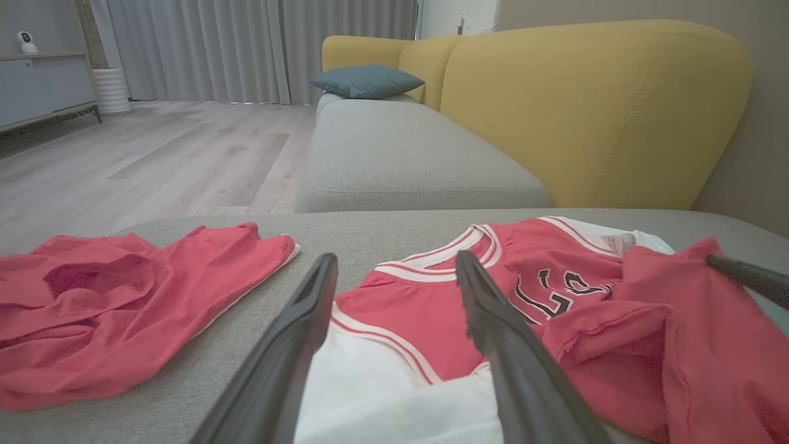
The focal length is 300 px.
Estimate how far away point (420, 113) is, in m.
1.242
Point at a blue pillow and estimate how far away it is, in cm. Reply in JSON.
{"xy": [367, 81], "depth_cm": 153.5}
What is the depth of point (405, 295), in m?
0.256
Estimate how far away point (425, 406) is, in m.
0.150
